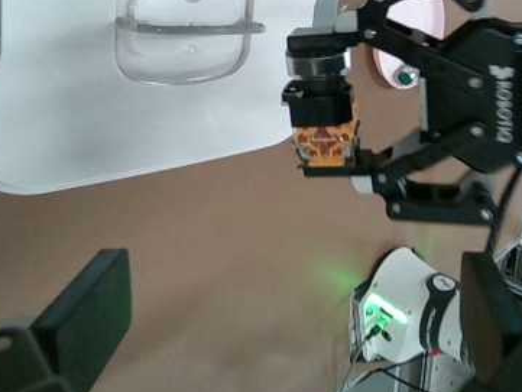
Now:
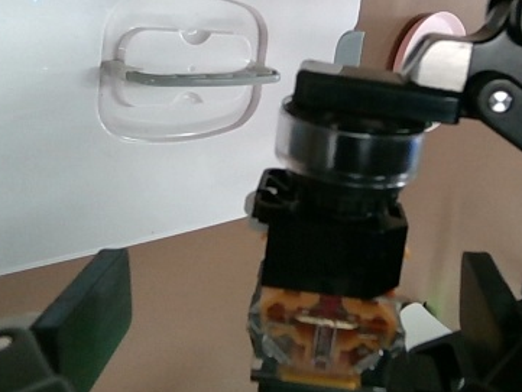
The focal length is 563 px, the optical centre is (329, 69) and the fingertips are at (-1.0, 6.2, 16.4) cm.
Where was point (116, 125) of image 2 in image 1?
[130, 71]
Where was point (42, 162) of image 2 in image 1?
[73, 100]
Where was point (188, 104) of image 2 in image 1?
[189, 54]
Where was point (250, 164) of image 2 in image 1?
[246, 106]
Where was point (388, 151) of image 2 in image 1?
[333, 62]
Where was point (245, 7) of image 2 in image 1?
out of view
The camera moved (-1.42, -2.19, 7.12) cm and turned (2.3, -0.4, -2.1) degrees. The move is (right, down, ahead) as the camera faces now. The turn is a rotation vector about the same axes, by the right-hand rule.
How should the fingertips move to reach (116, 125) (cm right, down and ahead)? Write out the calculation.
Same point in image 1: (130, 71)
Lens distortion: small
Corrected for the turn = (130, 71) rotated by (-2.3, 0.4, 2.1) degrees = (134, 86)
Disparity in y = 86 − 125 = -39 px
Pixels from centre = 86 − 69 = 17 px
Depth = (focal length × move down − pixels from centre × move ahead) ÷ disparity = (563 × (-2.19) − 17 × 7.12) ÷ (-39) = (-1232.97 − 121.04) ÷ (-39) = -1354.01 ÷ (-39) = 34.7 cm
Right of the camera = (x − centre x) × depth ÷ focal length = (116 − 329) × 34.7 ÷ 563 = -13.1 cm
Down from the camera = (y − centre y) × depth ÷ focal length = (125 − 69) × 34.7 ÷ 563 = 3.5 cm
From the fingertips = (right, down, depth) − fingertips = (-13.1, 3.5, 34.7) − (-1.0, 6.2, 16.4) = (-12.1, -2.7, 18.3) cm
Would the fingertips close on that exact spot? no
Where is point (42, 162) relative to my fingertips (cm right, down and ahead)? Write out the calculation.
Same point in image 1: (73, 100)
Lens distortion: small
Corrected for the turn = (73, 100) rotated by (-2.3, 0.4, 2.1) degrees = (76, 113)
Disparity in y = 113 − 162 = -49 px
Pixels from centre = 113 − 69 = 44 px
Depth = (focal length × move down − pixels from centre × move ahead) ÷ disparity = (563 × (-2.19) − 44 × 7.12) ÷ (-49) = (-1232.97 − 313.28) ÷ (-49) = -1546.25 ÷ (-49) = 31.6 cm
Right of the camera ≈ -16.3 cm
Down from the camera ≈ 5.2 cm
From the fingertips = (right, down, depth) − fingertips = (-16.3, 5.2, 31.6) − (-1.0, 6.2, 16.4) = (-15.3, -1.0, 15.2) cm
Would the fingertips close on that exact spot? no
